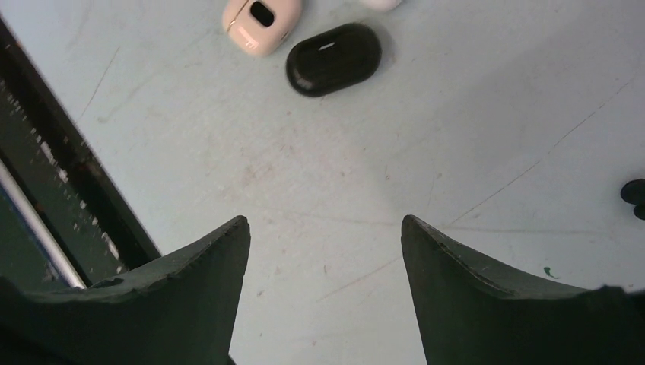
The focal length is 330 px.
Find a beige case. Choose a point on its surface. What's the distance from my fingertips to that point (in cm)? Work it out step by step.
Where the fingertips would meet: pixel (323, 222), depth ≈ 14.9 cm
Beige case: pixel (256, 37), depth ≈ 22.3 cm
Ahead = object depth - fingertip depth = 22.3 - 14.9 = 7.4 cm
Right of the fingertips ≈ -4.6 cm
Down from the fingertips ≈ -11.7 cm
Distance = √(ahead² + right² + down²) = √(7.4² + (-4.6)² + (-11.7)²) = 14.6 cm
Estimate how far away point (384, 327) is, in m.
0.252
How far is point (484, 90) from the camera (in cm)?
22.3
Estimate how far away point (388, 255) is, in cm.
24.6
